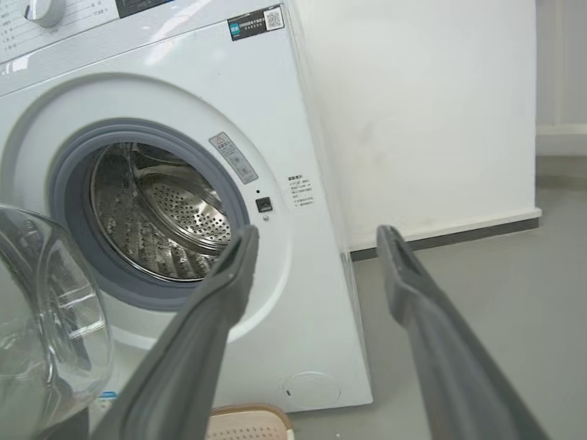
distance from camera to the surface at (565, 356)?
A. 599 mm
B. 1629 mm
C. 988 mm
A. 599 mm
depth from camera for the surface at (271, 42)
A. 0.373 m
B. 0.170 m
A. 0.373 m
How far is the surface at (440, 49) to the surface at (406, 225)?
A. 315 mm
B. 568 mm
B. 568 mm
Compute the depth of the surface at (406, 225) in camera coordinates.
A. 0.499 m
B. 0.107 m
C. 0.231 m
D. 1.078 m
D. 1.078 m
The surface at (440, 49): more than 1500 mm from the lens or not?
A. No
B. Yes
A. No
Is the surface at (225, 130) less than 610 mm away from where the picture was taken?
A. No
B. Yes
B. Yes
